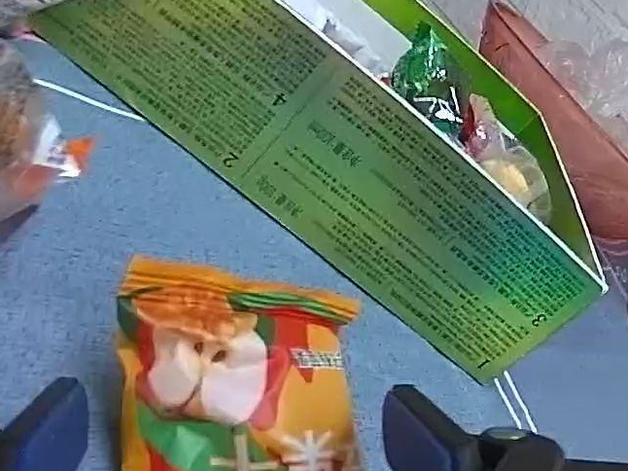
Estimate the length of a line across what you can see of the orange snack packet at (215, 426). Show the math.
Physical size ≈ 5.0 cm
Opposite edges: (118, 434), (354, 417)
Size in pixels = √((354 - 118)² + (434 - 417)²) = 237 px
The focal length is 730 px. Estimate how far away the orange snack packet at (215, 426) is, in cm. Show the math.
Depth = focal length · physical size / size in pixels = 730 · 5.0 / 237 = 15.4 cm
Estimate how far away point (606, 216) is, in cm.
48.0
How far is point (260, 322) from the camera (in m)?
0.152
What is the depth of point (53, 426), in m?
0.114
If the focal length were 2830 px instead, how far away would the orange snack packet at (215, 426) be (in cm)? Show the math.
Depth = focal length · physical size / size in pixels = 2830 · 5.0 / 237 = 59.7 cm
